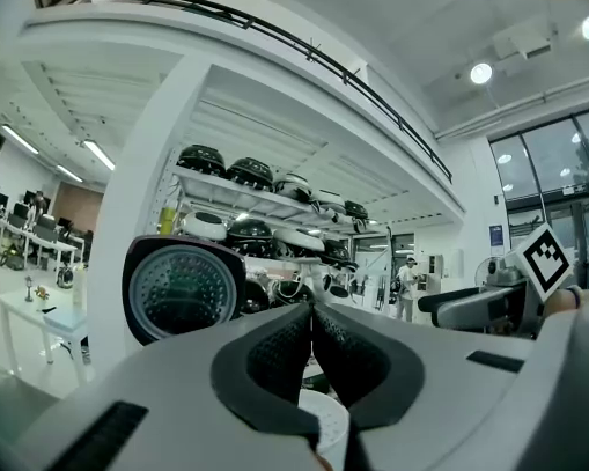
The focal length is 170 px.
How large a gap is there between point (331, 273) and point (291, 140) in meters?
1.72

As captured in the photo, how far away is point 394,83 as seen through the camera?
2.65 metres

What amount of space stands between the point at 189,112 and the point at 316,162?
1.71 meters

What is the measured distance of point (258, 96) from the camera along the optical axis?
1151mm

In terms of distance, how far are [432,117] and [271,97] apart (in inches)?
189.70

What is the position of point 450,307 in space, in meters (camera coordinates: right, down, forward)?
(0.167, 0.082, 0.145)

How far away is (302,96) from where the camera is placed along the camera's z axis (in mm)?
1177

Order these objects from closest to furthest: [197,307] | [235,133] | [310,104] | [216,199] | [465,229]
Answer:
[197,307] < [310,104] < [216,199] < [235,133] < [465,229]

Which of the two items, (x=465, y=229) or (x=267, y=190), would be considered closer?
(x=267, y=190)

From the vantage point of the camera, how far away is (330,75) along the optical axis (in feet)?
3.98

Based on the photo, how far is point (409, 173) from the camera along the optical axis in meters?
1.90

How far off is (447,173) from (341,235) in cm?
402.5

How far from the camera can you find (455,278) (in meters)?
3.23

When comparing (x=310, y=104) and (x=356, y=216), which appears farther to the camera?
(x=356, y=216)

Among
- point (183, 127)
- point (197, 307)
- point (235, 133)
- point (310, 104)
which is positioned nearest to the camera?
point (197, 307)

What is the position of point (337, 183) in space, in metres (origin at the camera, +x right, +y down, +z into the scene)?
(0.795, -0.972, 3.118)

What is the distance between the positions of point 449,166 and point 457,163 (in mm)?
248

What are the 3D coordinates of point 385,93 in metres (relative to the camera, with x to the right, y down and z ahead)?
(1.829, -2.886, 2.633)

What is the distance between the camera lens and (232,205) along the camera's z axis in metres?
1.58

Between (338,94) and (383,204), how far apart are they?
2976mm

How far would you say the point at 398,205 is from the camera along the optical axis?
11.984ft

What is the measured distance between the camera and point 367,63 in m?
2.36
